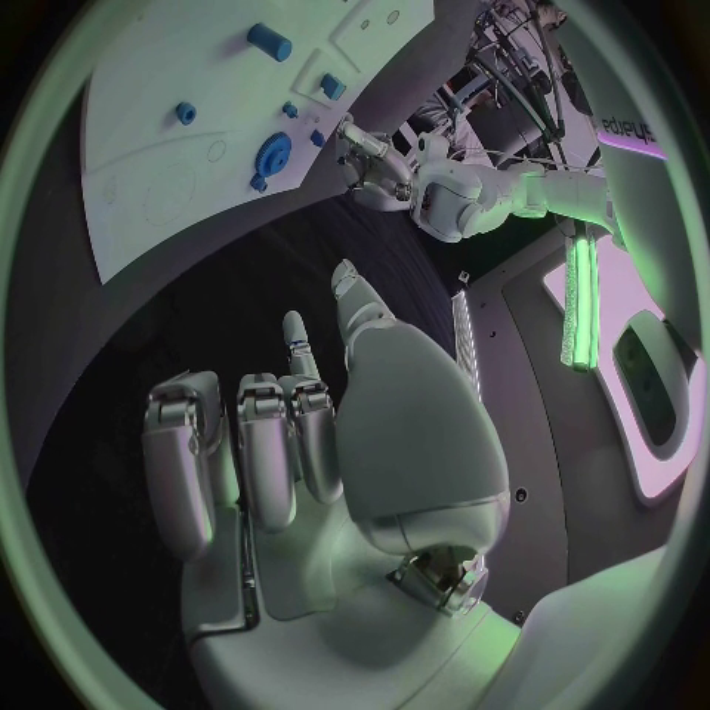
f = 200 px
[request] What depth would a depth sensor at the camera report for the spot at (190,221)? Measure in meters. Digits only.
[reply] 0.18
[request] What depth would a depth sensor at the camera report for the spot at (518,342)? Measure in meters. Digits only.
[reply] 1.49
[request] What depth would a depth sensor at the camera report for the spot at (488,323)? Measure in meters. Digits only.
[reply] 1.95
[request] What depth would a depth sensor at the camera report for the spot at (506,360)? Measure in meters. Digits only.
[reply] 1.50
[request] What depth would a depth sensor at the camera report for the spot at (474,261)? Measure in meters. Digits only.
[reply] 2.50
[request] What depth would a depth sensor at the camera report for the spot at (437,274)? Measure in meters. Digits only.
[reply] 2.63
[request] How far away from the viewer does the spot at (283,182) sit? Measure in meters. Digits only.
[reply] 0.31
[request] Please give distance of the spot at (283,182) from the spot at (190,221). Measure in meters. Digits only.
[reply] 0.20
